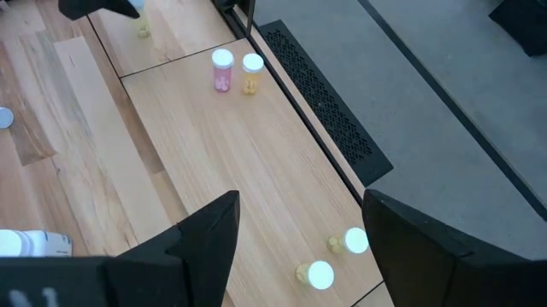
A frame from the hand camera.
Query: quick one: does the white bottle at <35, 243> move right or left to get to the pink-pill bottle at <223, 56>?
(A) left (B) right
Result: (B) right
Query: The white bottle at <35, 243> stays where it is. Does the pink-pill bottle at <223, 56> need to move up or down in the image to get there?
(A) up (B) down
Result: (B) down
